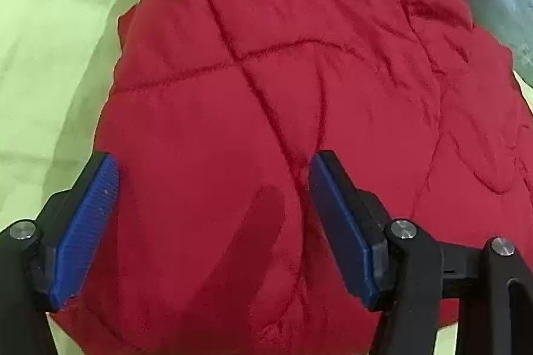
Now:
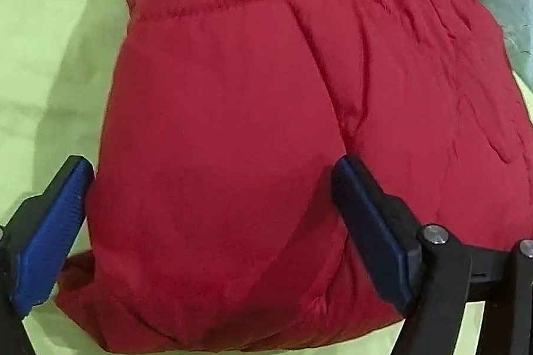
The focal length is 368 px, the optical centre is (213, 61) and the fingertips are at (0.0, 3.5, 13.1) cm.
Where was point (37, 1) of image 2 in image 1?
[44, 65]
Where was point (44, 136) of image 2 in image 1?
[51, 182]
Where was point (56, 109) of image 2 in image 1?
[61, 159]
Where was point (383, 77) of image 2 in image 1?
[341, 128]
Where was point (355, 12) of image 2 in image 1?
[316, 68]
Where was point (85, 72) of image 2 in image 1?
[85, 128]
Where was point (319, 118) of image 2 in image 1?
[272, 170]
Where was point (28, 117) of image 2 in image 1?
[38, 166]
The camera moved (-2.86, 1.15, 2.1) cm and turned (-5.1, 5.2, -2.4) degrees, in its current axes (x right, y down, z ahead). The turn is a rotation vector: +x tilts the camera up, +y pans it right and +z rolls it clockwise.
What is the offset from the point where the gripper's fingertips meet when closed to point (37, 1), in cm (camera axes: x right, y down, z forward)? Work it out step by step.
Match in image 1: (44, 65)
Lens distortion: large, but it mostly cancels out here
With the camera's turn undone = (44, 65) rotated by (5.1, -5.2, 2.4) degrees = (2, 23)
Disparity in x = 2 - 37 = -35 px
Pixels from centre = 2 - 213 = -211 px
Depth = (focal length * move right - pixels from centre * move ahead) / disparity = (368 * (-2.86) - (-211) * 2.1) / (-35) = (-1052.48 - (-443.1)) / (-35) = -609.38 / (-35) = 17.4 cm
Right of the camera: about -9.2 cm
Down from the camera: about -3.1 cm
From the fingertips = (right, down, depth) - fingertips = (-9.2, -3.1, 17.4) - (0.0, 3.5, 13.1) = (-9.2, -6.6, 4.3) cm
Between the fingers? no
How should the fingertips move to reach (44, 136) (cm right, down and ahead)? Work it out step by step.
Match in image 1: (51, 182)
Lens distortion: too large to triangulate
Depth: about 15.0 cm
Right of the camera: about -7.5 cm
Down from the camera: about 3.4 cm
From the fingertips = (right, down, depth) - fingertips = (-7.5, 3.4, 15.0) - (0.0, 3.5, 13.1) = (-7.5, -0.1, 1.9) cm
Between the fingers? no
